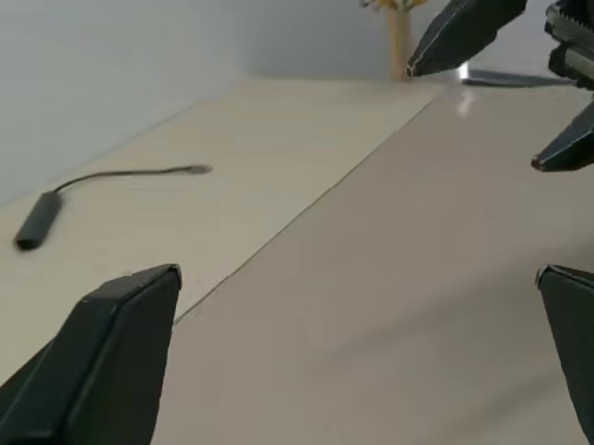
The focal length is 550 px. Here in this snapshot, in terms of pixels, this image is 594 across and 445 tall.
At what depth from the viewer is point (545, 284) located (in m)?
0.10

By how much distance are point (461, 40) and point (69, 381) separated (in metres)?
0.21

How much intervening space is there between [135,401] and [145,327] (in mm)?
11

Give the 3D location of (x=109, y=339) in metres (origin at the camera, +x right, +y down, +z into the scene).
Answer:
(-0.025, 0.015, 0.070)

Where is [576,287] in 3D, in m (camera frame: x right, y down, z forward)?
(0.048, 0.011, 0.091)

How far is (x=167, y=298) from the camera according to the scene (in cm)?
9.6

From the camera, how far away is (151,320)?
8.7 cm

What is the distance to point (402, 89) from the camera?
0.84 metres

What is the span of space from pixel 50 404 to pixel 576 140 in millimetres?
164

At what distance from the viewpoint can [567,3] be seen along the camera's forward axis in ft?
0.73

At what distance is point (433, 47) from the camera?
0.726 feet

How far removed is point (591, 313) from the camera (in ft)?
0.28

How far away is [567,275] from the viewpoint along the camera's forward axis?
9.6 centimetres

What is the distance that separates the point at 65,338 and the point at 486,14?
0.708 ft

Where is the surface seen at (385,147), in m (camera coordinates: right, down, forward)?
(0.111, -0.094, 0.684)

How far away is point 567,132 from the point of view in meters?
0.17
